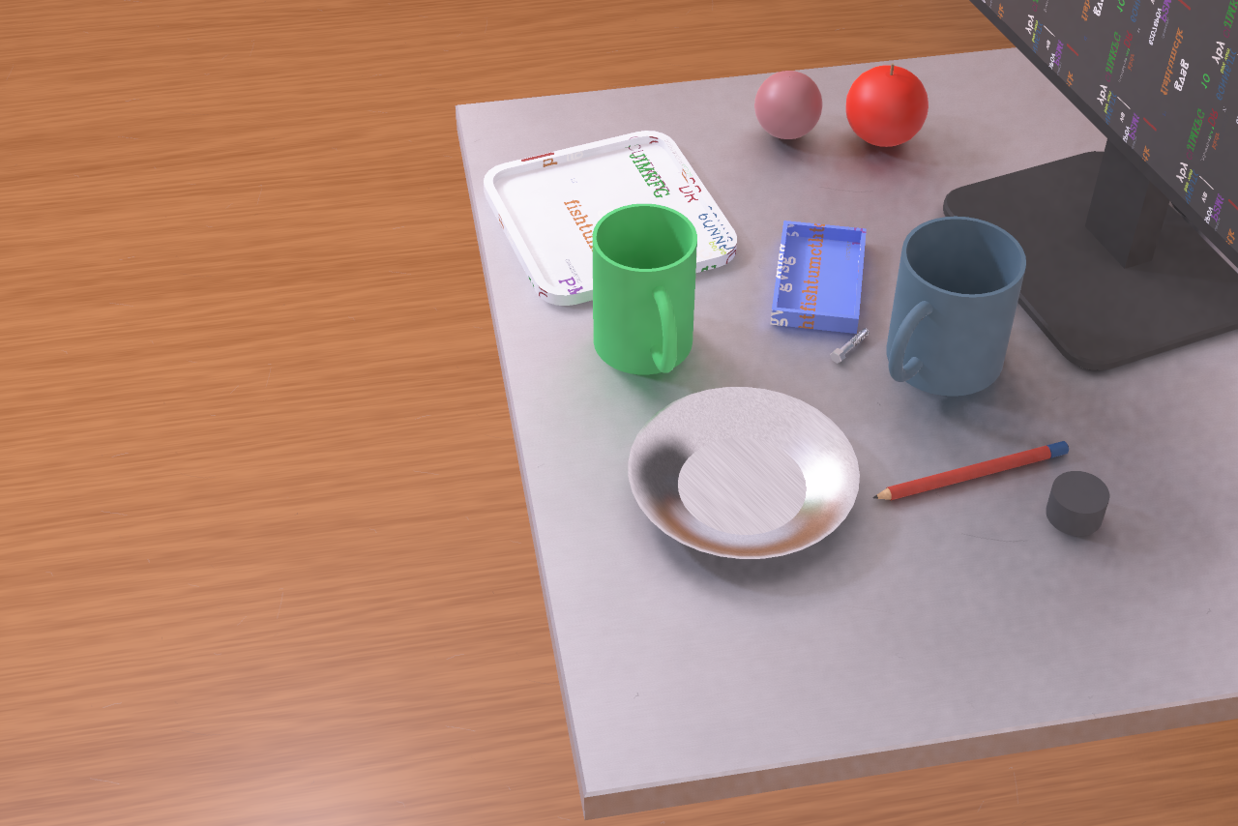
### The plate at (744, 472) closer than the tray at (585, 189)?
yes

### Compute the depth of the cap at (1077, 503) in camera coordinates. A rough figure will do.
Approximately 1.1 metres.

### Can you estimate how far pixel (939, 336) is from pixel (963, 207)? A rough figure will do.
Somewhere around 0.2 metres.

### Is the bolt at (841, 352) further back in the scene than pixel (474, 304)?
no

